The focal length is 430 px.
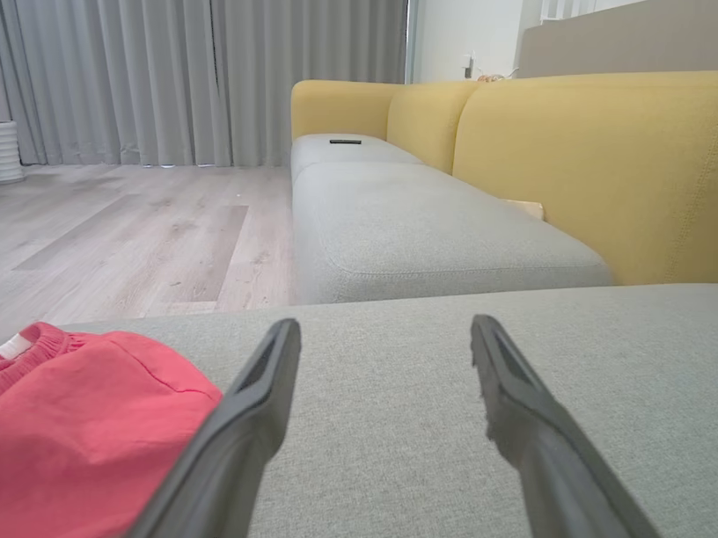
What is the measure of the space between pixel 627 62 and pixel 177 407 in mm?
1493

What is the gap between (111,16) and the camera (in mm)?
3310

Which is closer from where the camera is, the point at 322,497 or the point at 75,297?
the point at 322,497

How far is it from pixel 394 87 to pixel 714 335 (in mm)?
2815

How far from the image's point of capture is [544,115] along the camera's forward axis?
1.109 m

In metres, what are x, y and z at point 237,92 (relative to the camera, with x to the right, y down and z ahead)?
(-0.988, -1.438, 3.617)

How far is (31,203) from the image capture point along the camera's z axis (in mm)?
2420

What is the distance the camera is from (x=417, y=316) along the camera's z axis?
18.41 inches

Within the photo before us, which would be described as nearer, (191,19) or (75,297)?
(75,297)

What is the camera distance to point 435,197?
3.504 ft

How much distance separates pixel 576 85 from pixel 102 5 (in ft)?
11.785

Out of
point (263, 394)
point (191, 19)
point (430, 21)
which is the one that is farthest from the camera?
point (191, 19)

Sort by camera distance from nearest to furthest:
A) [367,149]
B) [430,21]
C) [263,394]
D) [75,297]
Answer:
1. [263,394]
2. [75,297]
3. [367,149]
4. [430,21]

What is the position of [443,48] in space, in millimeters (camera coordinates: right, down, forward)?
(537, -1404, 2764)

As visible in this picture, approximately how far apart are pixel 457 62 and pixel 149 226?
1905 millimetres

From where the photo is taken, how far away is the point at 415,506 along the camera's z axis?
238 millimetres

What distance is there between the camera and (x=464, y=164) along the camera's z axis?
1.648m

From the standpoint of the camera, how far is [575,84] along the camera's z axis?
3.460 ft

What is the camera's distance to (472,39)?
2318mm

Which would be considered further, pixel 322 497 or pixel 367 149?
pixel 367 149

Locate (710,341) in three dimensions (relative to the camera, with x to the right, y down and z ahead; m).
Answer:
(0.363, 0.074, 0.412)

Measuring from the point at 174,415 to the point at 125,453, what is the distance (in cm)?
3.3

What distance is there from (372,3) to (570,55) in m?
2.531
